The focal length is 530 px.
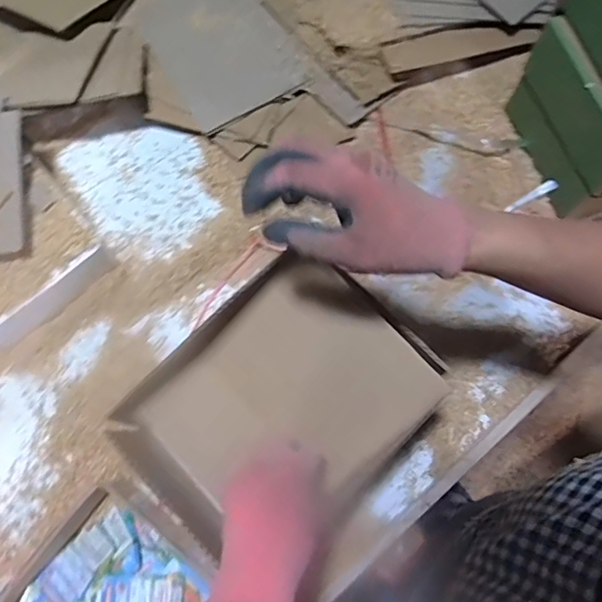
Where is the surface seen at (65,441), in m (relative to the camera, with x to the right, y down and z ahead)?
(-0.289, 0.172, 0.655)

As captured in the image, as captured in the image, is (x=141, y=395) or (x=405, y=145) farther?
(x=405, y=145)

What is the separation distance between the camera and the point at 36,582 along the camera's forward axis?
1.870 feet

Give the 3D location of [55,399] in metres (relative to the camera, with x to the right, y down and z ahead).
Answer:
(-0.310, 0.124, 0.673)

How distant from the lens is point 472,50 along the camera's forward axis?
2.445 ft

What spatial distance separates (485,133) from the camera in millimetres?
738

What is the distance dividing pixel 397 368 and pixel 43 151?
596 mm

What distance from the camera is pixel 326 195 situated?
33.0 cm

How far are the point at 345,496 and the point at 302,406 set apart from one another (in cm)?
8.7

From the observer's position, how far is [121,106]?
0.768 metres

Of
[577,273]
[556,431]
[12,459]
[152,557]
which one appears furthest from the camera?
[556,431]

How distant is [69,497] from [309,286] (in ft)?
1.268

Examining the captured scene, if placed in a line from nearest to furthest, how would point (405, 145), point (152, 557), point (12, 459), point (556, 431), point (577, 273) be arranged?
point (577, 273) → point (152, 557) → point (12, 459) → point (405, 145) → point (556, 431)

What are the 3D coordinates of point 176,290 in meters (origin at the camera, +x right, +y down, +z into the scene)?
(-0.163, -0.014, 0.698)

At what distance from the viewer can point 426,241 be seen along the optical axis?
0.342 metres

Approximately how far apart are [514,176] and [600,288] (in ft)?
1.222

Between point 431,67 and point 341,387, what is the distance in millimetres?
497

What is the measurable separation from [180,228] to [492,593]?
574 millimetres

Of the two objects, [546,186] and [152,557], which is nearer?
[152,557]

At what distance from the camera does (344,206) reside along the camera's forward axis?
0.331 metres

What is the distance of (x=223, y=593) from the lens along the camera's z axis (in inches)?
14.56

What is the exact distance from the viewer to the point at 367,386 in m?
0.484

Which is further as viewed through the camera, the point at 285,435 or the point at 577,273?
the point at 285,435
